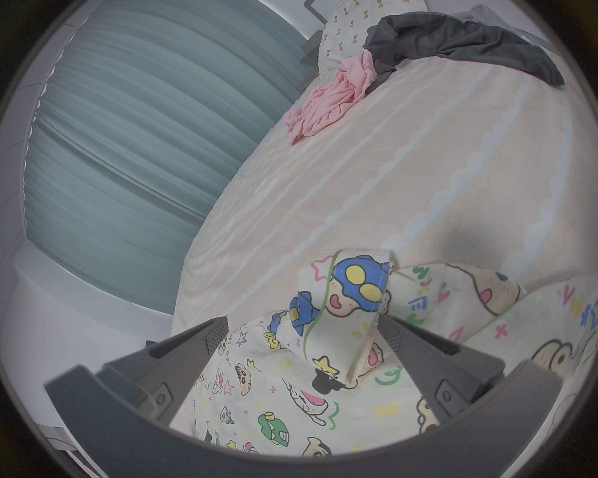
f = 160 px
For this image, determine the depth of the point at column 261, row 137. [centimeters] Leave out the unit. 108.7
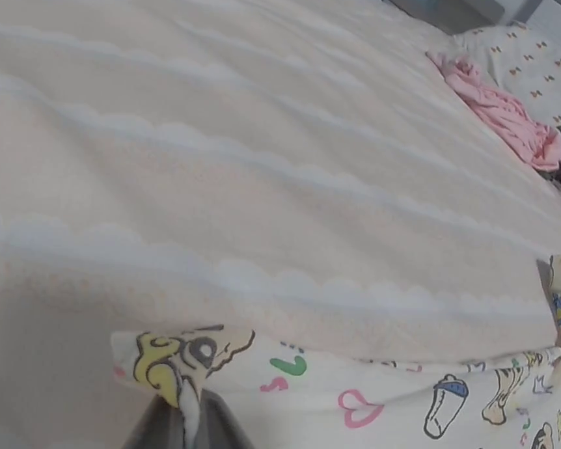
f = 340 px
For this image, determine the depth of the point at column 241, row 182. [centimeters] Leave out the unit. 17.3
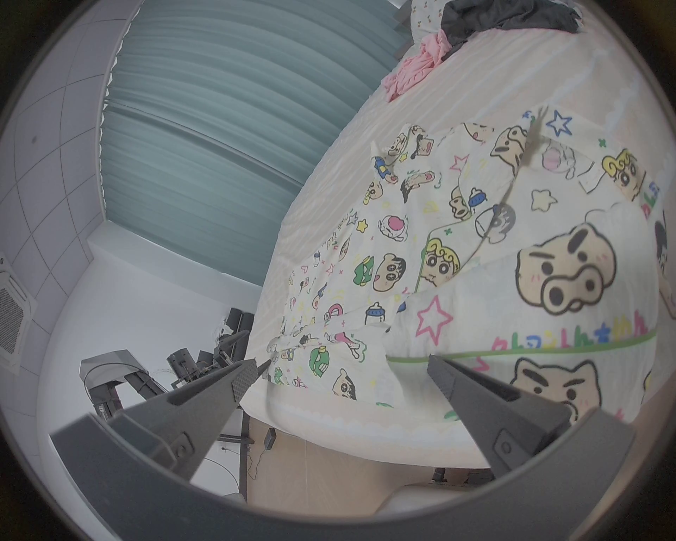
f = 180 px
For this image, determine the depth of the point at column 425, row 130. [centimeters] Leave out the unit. 25.5
